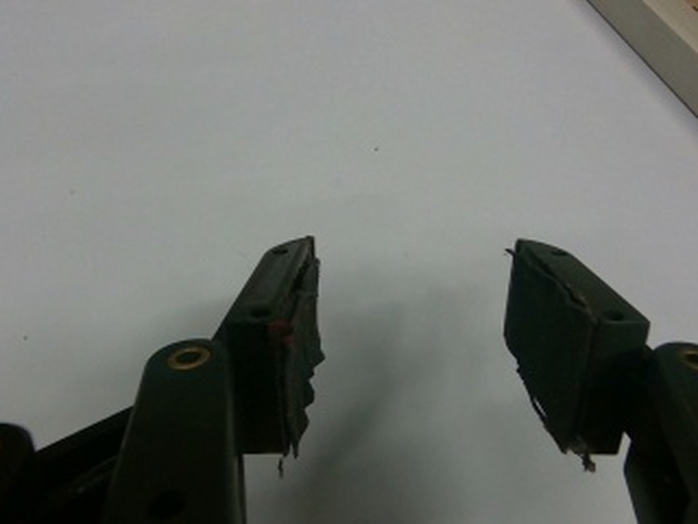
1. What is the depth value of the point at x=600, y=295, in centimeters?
7.7 cm
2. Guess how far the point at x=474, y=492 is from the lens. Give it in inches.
4.7 in
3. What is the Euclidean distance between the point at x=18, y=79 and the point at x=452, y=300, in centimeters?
19.2 cm
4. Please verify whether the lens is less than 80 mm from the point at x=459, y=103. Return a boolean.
false
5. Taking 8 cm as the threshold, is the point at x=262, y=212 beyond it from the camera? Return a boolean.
true
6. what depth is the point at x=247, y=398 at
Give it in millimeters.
76 mm
